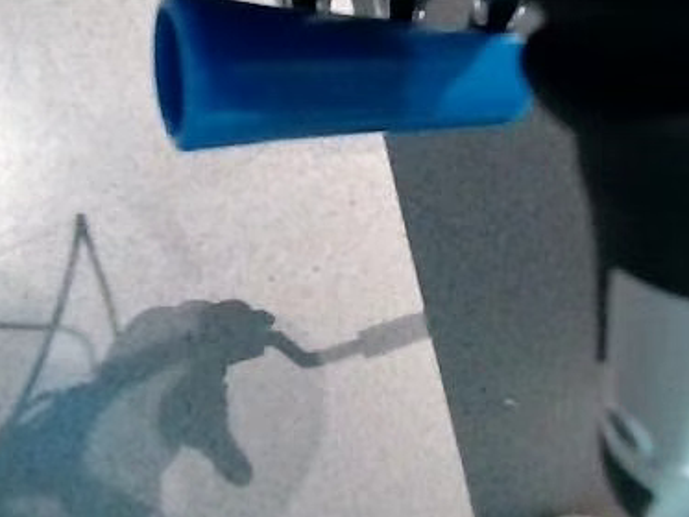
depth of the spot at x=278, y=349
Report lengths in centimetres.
42.7 centimetres
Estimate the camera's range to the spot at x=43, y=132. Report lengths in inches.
15.2 inches
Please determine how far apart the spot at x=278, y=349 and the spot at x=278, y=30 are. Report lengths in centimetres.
32.2 centimetres
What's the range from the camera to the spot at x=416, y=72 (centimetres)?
16.1 centimetres
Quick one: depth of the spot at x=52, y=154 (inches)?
15.2 inches
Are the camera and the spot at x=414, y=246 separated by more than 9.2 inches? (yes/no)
yes
